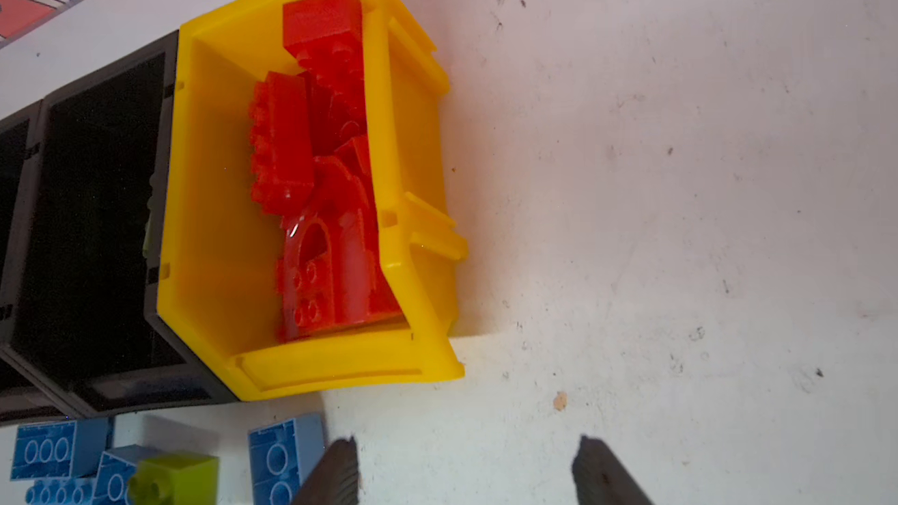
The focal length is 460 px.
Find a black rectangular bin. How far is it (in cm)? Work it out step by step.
Position in the image: (74, 331)
Endpoints: (69, 84), (120, 411)
Size in the image = √((120 - 69)² + (411 - 84)²) = 331 px
True size ≈ 18.5 cm
Depth = focal length × true size / size in the image = 460 × 18.5 / 331 = 25.7 cm
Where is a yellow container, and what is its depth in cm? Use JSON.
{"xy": [220, 303], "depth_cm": 22.0}
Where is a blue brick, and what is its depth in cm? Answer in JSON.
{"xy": [288, 445], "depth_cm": 22.9}
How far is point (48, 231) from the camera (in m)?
0.268
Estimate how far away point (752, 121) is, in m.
0.200
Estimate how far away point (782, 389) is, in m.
0.175
